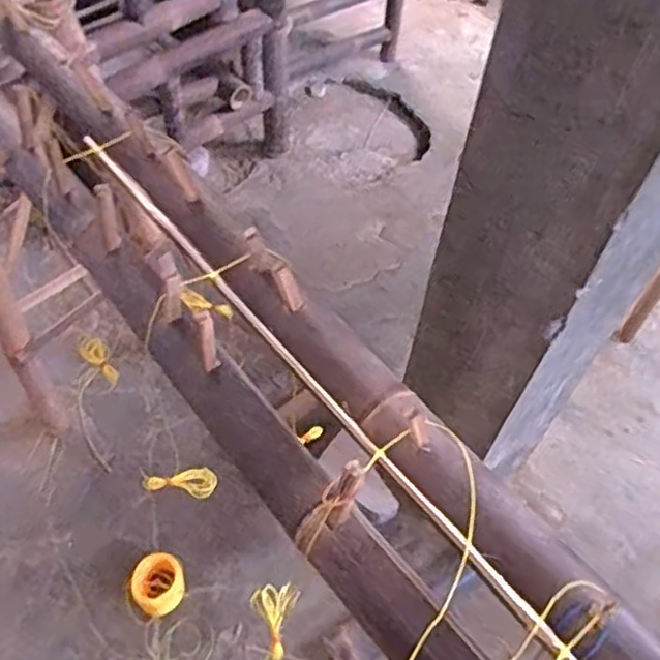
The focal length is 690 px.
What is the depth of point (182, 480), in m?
0.927
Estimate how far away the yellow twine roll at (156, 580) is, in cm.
133.3
